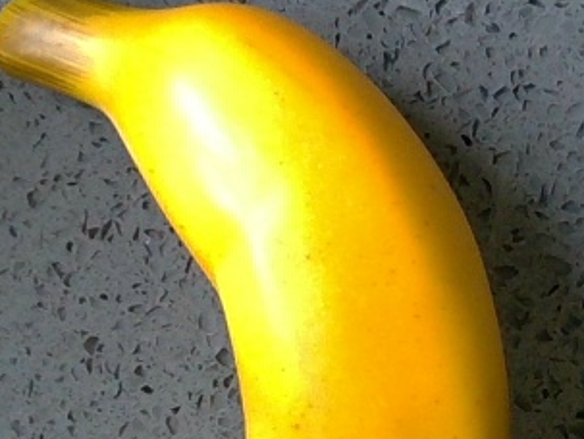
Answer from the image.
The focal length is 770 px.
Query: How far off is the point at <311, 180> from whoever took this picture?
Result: 3.8 in
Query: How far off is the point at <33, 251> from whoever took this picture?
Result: 5.5 in
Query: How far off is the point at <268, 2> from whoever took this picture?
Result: 5.2 in
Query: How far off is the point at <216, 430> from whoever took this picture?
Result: 5.4 in
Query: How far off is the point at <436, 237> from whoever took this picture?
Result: 3.9 in
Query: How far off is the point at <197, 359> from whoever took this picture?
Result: 5.4 in
